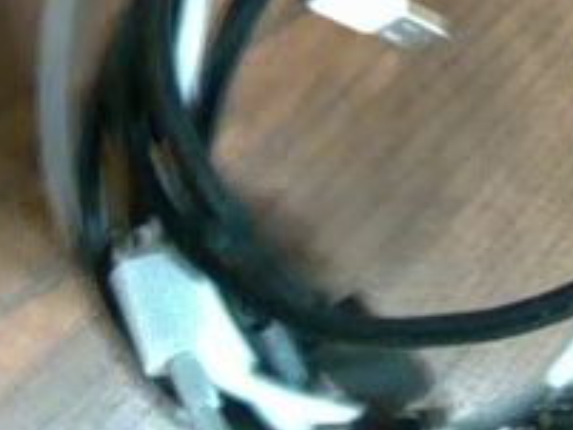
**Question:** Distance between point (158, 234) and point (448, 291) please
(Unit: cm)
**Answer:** About 7.3 cm.

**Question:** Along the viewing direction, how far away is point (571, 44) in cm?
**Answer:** About 21.2 cm.

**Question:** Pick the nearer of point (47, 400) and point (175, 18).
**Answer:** Point (175, 18).

